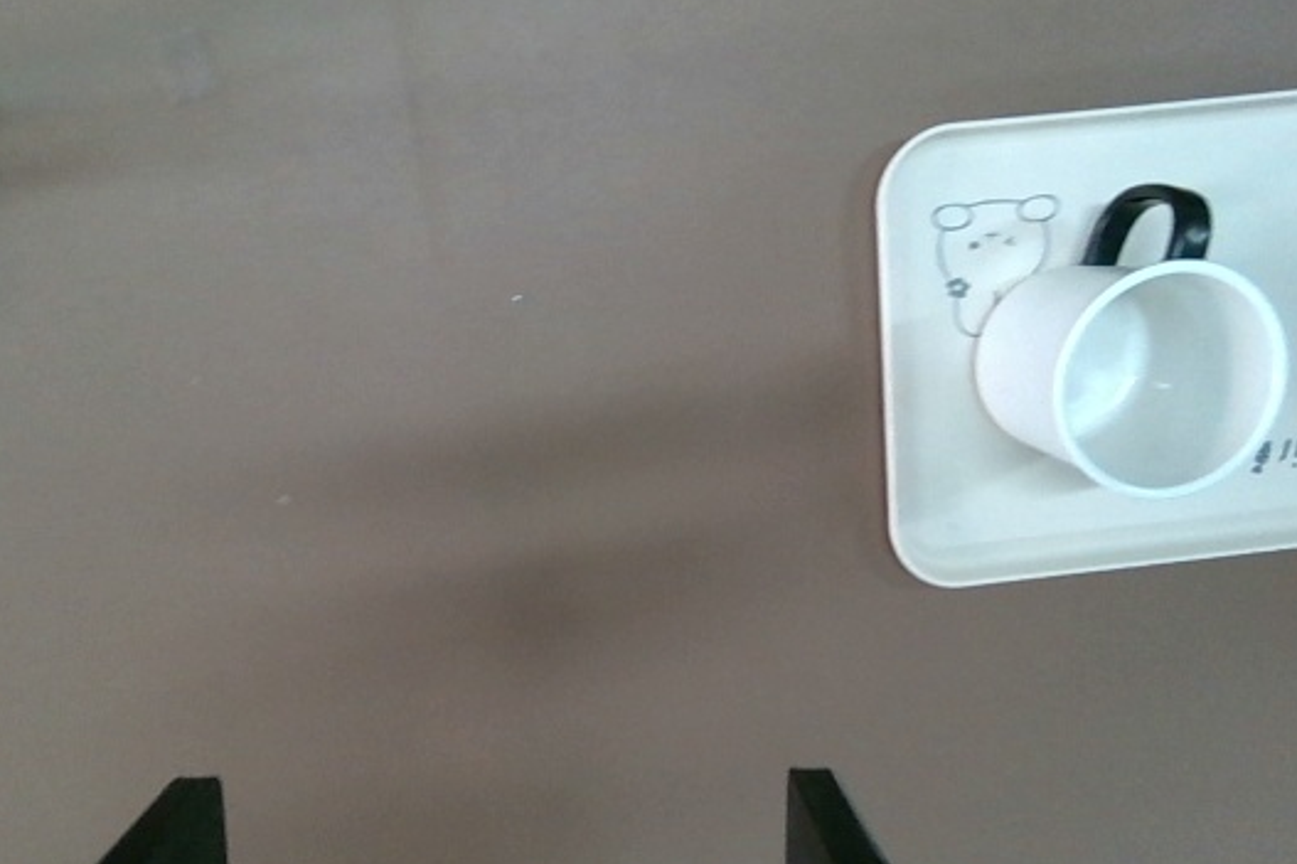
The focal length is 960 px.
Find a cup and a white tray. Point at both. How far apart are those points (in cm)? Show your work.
Cup: pixel (1140, 375), depth ≈ 46.2 cm
White tray: pixel (988, 203), depth ≈ 43.9 cm
Gap in the image plane ≈ 11.5 cm
Depth gap = 46.2 − 43.9 = 2.3 cm
Distance = √(gap in the image plane² + depth gap²) = √(11.5² + 2.3²) = 11.7 cm
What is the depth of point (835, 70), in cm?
42.7
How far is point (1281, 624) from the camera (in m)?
0.491
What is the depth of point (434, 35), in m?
0.416
